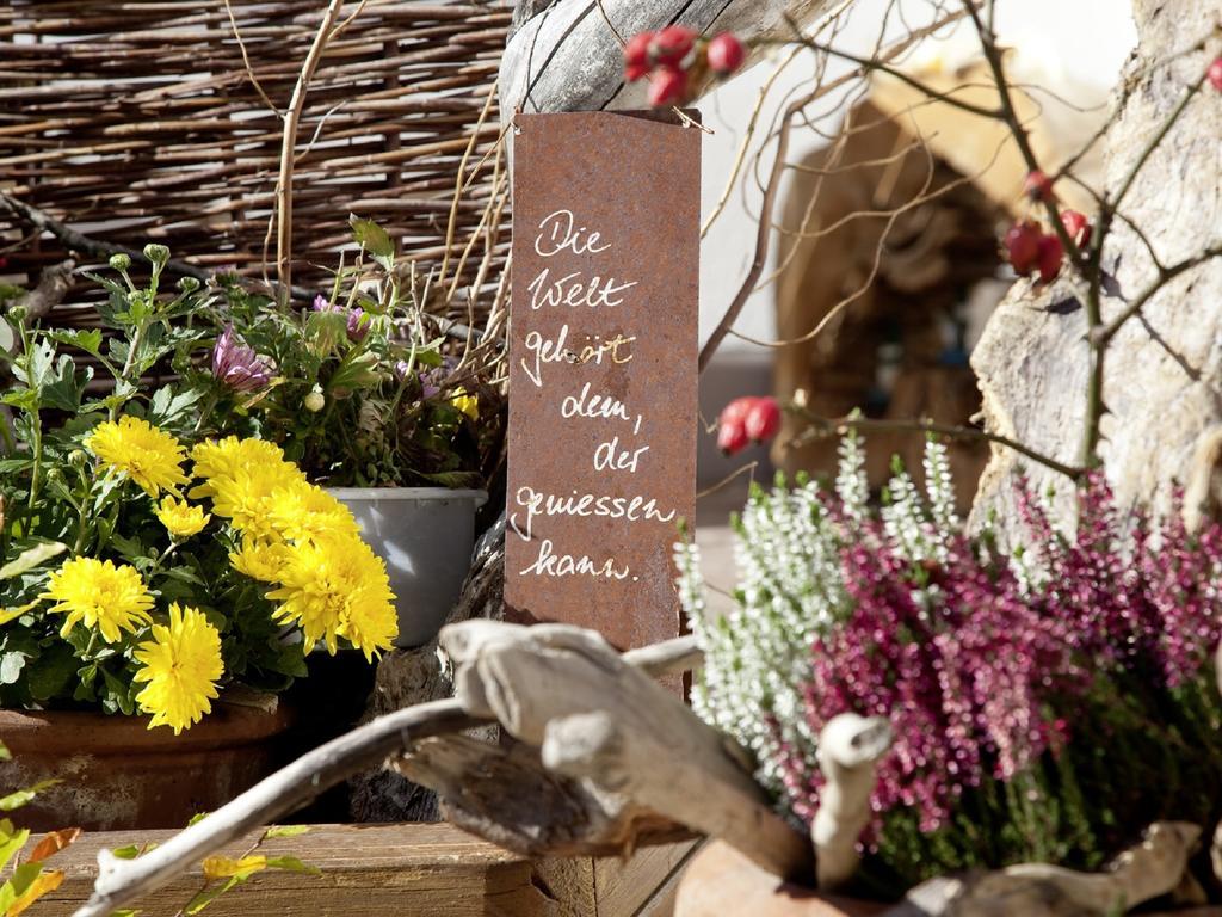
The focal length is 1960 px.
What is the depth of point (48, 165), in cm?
192.1
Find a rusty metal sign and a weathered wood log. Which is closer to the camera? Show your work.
Rusty metal sign: at (604, 369), depth ≈ 141.9 cm
Weathered wood log: at (617, 731), depth ≈ 89.0 cm
Comparison: 89.0 < 141.9
Answer: weathered wood log
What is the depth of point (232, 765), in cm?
140.0
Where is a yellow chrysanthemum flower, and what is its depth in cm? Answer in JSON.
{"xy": [180, 669], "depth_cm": 128.2}
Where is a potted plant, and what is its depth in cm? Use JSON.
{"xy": [368, 413], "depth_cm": 154.3}
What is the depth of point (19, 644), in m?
1.32
